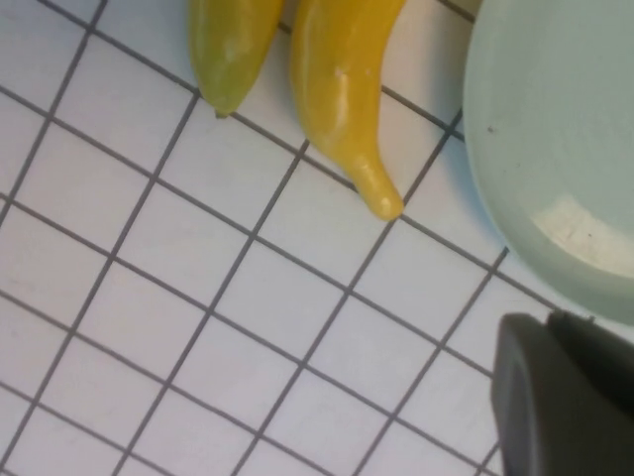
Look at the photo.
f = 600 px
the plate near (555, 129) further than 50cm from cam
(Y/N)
N.
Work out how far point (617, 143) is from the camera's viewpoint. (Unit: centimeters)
That's 24.6cm.
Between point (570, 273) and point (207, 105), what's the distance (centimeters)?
It's about 16.4cm.
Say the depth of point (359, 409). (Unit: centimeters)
Roughly 27.4cm from the viewpoint.
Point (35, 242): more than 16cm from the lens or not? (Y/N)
Y.
